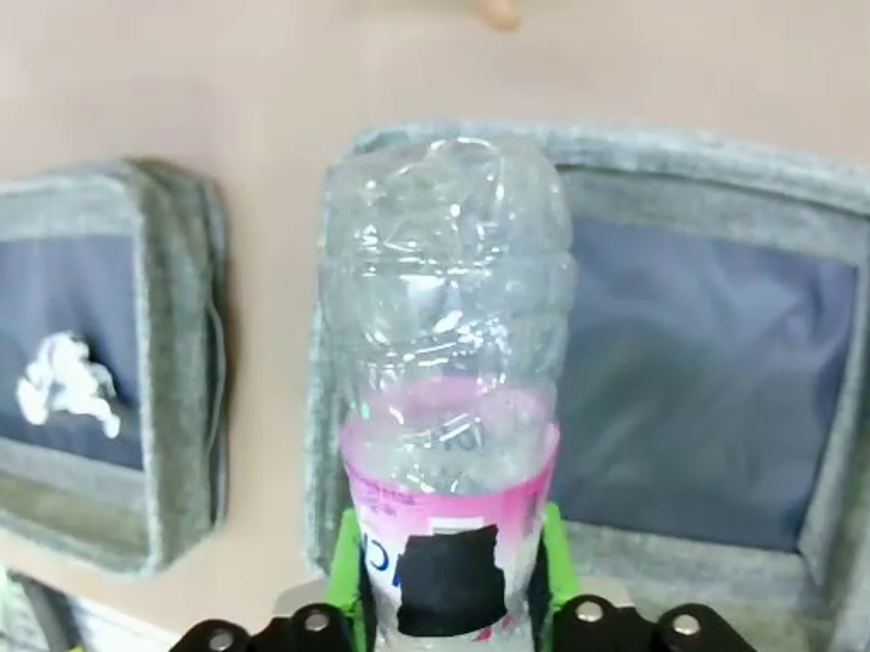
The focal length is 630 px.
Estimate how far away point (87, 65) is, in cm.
33.8
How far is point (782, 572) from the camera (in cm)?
28.5
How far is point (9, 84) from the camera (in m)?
0.359
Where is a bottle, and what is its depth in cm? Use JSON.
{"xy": [446, 263], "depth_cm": 9.4}
